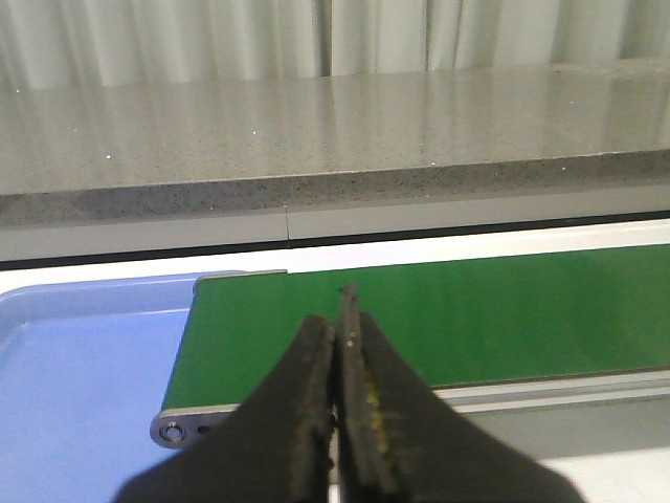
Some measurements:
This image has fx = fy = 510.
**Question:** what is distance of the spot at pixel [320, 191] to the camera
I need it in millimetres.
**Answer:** 597 millimetres from the camera.

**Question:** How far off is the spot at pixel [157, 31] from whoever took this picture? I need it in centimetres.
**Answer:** 109.2 centimetres or so.

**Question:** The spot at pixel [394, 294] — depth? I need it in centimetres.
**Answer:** Looks like 40.8 centimetres.

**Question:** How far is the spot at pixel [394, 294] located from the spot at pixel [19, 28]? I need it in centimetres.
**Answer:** Close to 104.5 centimetres.

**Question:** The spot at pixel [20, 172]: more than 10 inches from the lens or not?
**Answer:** yes

